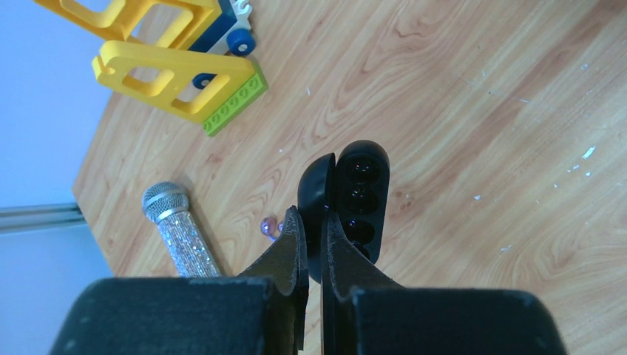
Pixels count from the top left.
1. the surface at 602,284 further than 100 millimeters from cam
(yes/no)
yes
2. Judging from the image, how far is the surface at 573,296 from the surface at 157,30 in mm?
520
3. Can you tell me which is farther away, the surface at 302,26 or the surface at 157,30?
surface at 157,30
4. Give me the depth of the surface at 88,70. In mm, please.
445
